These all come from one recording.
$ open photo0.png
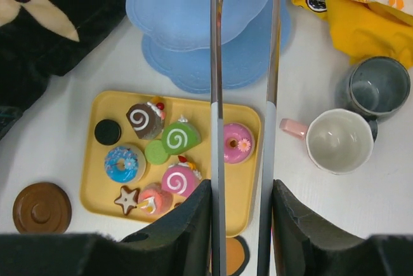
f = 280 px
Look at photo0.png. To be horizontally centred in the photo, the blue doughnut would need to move right.
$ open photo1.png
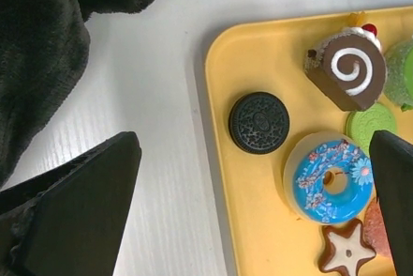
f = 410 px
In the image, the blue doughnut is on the right.
